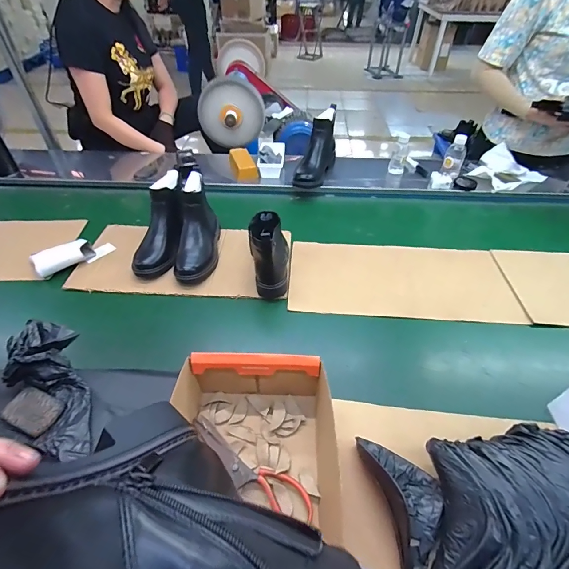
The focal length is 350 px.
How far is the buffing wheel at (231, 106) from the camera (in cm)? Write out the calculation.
Edge pixels: (230, 73), (230, 149)
Actual span: about 29.6 cm
Apparent span = 149 - 73 = 76 px
Depth = focal length * actual span / apparent span = 350 * 29.6 / 76 = 136.3 cm
